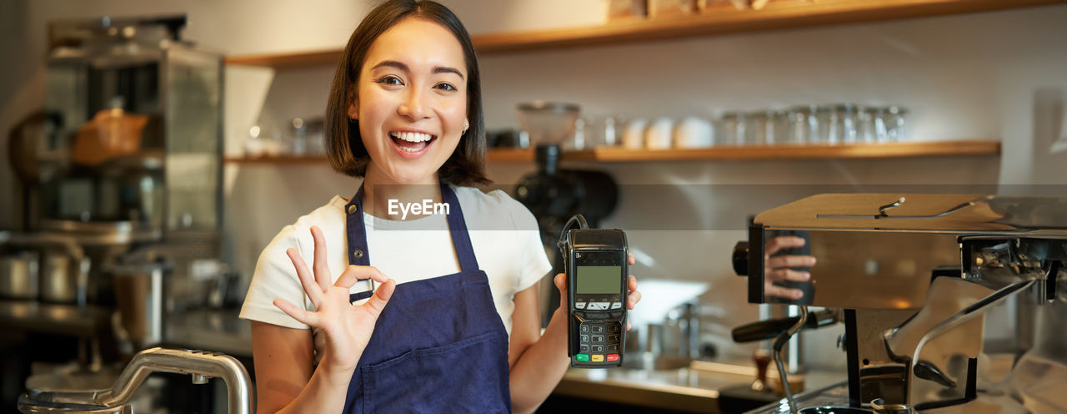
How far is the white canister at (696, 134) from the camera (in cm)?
242.8
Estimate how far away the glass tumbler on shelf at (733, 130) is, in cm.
237.3
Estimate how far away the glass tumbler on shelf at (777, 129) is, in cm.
229.3
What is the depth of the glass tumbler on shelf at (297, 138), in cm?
316.4
